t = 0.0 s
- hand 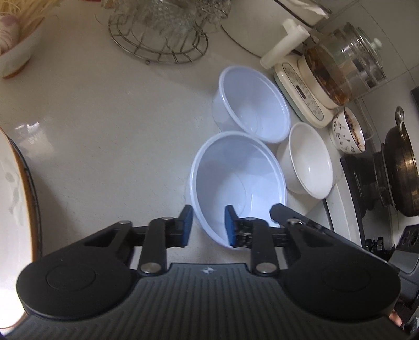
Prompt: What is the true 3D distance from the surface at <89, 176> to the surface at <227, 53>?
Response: Roughly 300 mm

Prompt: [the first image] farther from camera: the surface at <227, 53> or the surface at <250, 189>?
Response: The surface at <227, 53>

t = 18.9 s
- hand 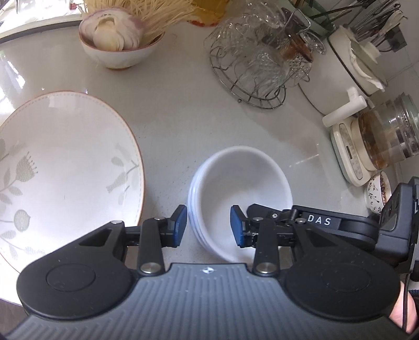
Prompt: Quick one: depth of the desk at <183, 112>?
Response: Roughly 257 mm

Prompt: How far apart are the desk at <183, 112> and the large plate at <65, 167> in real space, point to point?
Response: Roughly 165 mm

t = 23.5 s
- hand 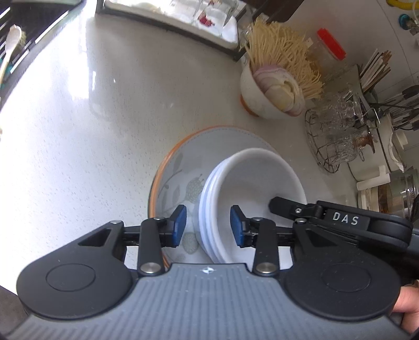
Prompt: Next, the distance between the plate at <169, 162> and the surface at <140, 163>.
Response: Roughly 52 mm

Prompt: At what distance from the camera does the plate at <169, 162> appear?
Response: Roughly 168 mm

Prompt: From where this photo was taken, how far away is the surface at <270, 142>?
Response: Roughly 316 mm

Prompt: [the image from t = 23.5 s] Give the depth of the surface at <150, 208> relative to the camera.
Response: Roughly 147 mm

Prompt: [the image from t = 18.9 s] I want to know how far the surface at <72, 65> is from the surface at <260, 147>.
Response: Roughly 315 mm

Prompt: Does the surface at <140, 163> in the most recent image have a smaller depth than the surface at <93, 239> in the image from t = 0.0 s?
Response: Nope

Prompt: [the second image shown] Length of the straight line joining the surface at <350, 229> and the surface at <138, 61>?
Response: Roughly 291 mm

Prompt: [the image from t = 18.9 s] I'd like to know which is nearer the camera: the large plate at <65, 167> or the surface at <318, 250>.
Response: The surface at <318, 250>

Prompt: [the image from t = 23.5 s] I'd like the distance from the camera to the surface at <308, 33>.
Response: Roughly 368 mm

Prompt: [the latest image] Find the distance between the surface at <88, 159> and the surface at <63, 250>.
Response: Roughly 140 mm

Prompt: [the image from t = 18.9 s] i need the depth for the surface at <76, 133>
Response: Roughly 164 mm

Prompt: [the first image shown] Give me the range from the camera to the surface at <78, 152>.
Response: Roughly 161 mm

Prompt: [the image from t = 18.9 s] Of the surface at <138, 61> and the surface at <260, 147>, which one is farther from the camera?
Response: The surface at <260, 147>

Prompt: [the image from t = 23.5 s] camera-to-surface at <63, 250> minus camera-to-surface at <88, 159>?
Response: Roughly -118 mm

